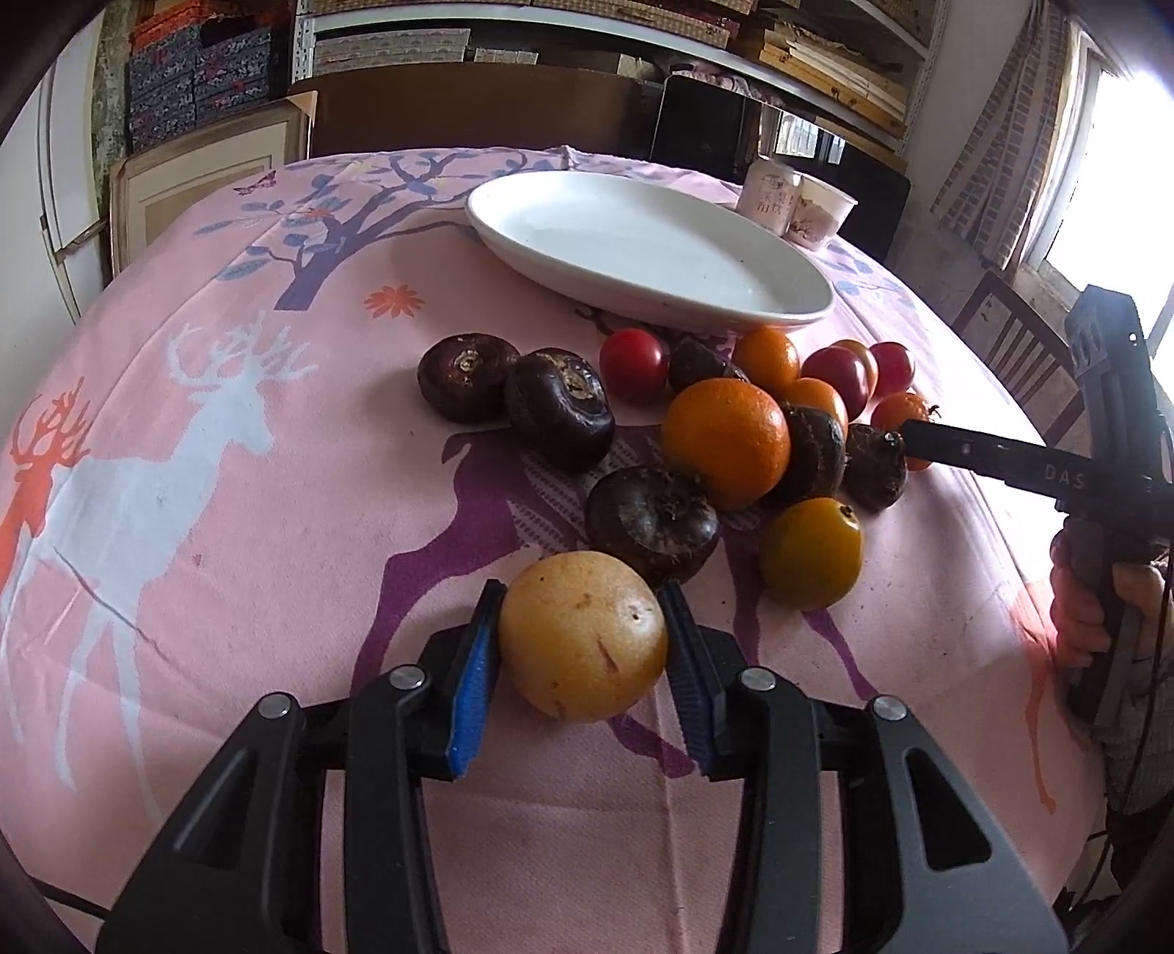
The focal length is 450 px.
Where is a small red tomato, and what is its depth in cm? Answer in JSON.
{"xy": [633, 362], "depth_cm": 17.7}
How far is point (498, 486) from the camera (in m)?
0.154
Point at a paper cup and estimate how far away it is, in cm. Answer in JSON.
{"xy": [821, 210], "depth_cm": 39.1}
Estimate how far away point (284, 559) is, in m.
0.120
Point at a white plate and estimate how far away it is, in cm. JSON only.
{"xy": [650, 253], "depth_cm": 29.6}
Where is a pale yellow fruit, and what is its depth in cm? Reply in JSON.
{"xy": [585, 637], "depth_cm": 9.1}
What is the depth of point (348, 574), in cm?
12.3
